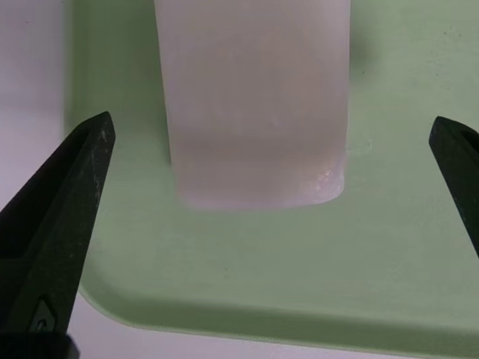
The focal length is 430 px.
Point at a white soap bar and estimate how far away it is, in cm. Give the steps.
Location: (251, 65)
Endpoints: (163, 82), (348, 69)
Apparent size = √((348 − 163)² + (82 − 69)²) = 185 px
True size ≈ 5.8 cm
Distance = focal length × true size / apparent size = 430 × 5.8 / 185 = 13.5 cm
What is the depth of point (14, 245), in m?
0.08
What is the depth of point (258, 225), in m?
0.18
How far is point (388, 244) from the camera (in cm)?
18.4
